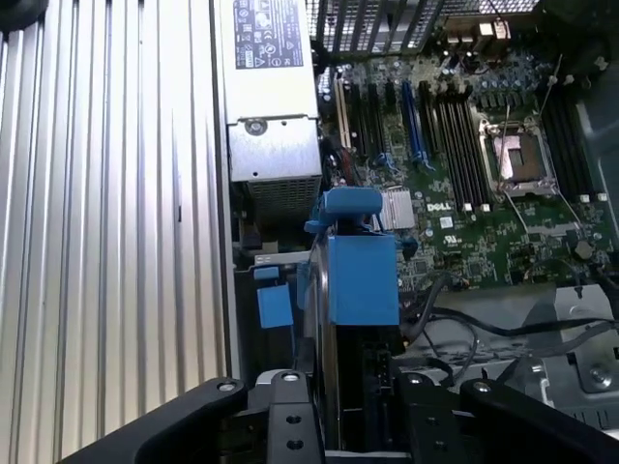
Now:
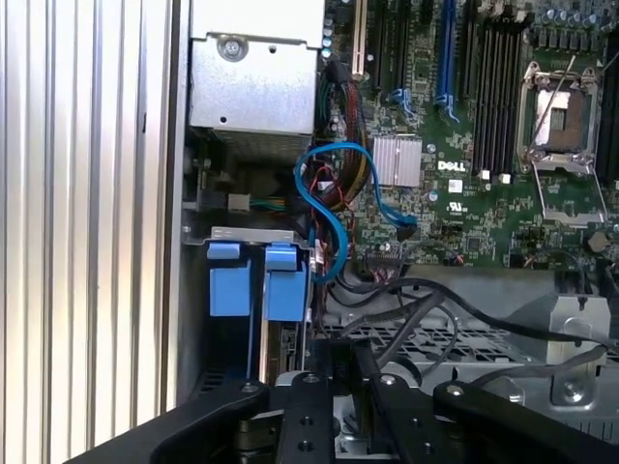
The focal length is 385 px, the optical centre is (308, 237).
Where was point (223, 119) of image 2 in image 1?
[255, 173]
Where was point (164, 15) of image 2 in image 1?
[191, 132]
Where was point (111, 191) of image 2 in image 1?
[156, 272]
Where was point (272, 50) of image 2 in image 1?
[283, 124]
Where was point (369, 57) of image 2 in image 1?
[354, 134]
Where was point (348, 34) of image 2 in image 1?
[334, 122]
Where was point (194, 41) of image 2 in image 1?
[229, 126]
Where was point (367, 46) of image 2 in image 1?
[350, 128]
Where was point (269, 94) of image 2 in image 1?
[286, 152]
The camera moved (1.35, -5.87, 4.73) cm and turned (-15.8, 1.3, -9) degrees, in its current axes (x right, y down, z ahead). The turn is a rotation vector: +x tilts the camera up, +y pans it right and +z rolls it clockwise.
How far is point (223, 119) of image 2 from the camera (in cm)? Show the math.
Same point in image 1: (255, 173)
Lens distortion: small
With the camera's turn undone = (255, 173) rotated by (15.8, -1.3, 9) degrees = (261, 46)
Parallax in y = 46 - 119 = -73 px
Pixels from centre = 46 - 237 = -191 px
Depth = (focal length * move down - pixels from centre * move ahead) / parallax = (385 * (-5.87) - (-191) * 4.73) / (-73) = (-2259.95 - (-903.43)) / (-73) = -1356.52 / (-73) = 18.6 cm
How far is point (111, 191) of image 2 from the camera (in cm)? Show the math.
Same point in image 1: (156, 272)
Lens distortion: small
With the camera's turn undone = (156, 272) rotated by (15.8, -1.3, 9) degrees = (147, 139)
Parallax in y = 139 - 191 = -52 px
Pixels from centre = 139 - 237 = -98 px
Depth = (focal length * move down - pixels from centre * move ahead) / parallax = (385 * (-5.87) - (-98) * 4.73) / (-52) = (-2259.95 - (-463.54)) / (-52) = -1796.41 / (-52) = 34.5 cm
